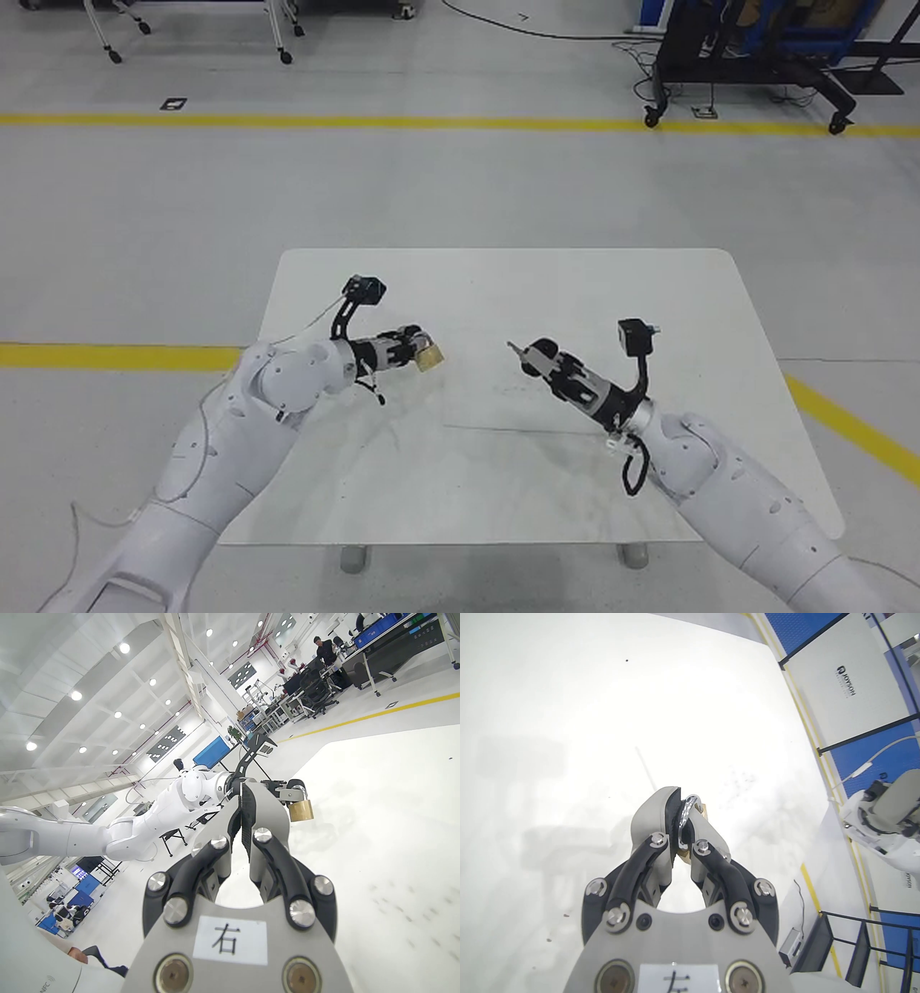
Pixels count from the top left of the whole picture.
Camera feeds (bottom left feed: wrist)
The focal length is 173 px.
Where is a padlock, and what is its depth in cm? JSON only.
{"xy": [301, 809], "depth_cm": 29.8}
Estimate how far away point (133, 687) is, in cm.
359.3
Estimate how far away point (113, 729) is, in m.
4.193
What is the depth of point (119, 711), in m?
3.866
